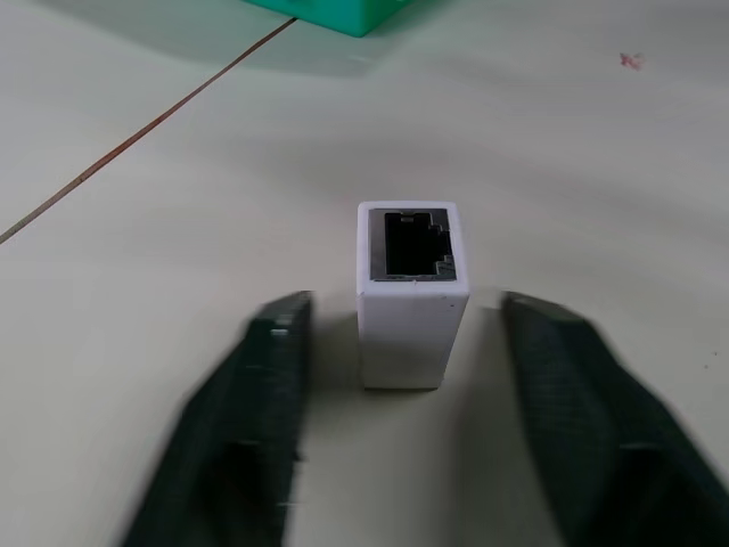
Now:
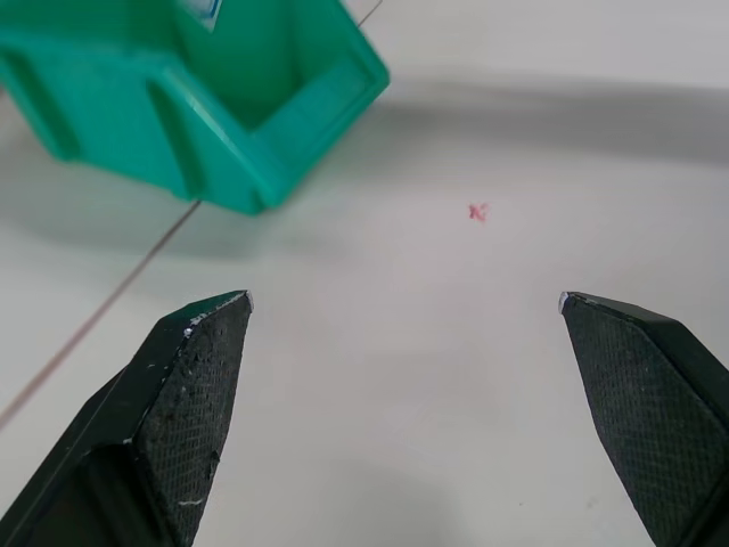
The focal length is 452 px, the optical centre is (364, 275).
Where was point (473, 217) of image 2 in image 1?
[625, 65]
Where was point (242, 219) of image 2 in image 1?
[342, 40]
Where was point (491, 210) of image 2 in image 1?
[646, 62]
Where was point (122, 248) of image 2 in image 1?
[201, 54]
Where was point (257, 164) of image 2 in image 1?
out of view
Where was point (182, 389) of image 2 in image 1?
on the gripper
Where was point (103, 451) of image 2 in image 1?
on the gripper
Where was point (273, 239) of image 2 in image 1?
[380, 63]
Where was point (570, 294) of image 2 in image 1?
on the gripper
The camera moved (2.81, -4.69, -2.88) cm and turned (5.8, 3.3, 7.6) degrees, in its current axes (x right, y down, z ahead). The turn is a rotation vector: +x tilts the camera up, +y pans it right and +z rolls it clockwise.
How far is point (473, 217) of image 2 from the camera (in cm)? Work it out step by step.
Match in image 1: (625, 65)
Lens distortion: small
With the camera's turn undone = (625, 65) rotated by (-5.8, -3.3, -7.6) degrees = (557, 95)
Shift in y = 95 - 217 = -122 px
Pixels from centre = 95 - 275 = -180 px
Depth = (focal length × move down - pixels from centre × move ahead) / shift = (452 × (-4.69) - (-180) × (-2.88)) / (-122) = (-2119.88 - 518.4) / (-122) = -2638.28 / (-122) = 21.6 cm
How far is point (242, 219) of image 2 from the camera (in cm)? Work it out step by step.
Match in image 1: (342, 40)
Lens distortion: small
With the camera's turn undone = (342, 40) rotated by (-5.8, -3.3, -7.6) degrees = (291, 100)
Shift in y = 100 - 219 = -119 px
Pixels from centre = 100 - 275 = -175 px
Depth = (focal length × move down - pixels from centre × move ahead) / shift = (452 × (-4.69) - (-175) × (-2.88)) / (-119) = (-2119.88 - 504) / (-119) = -2623.88 / (-119) = 22.0 cm
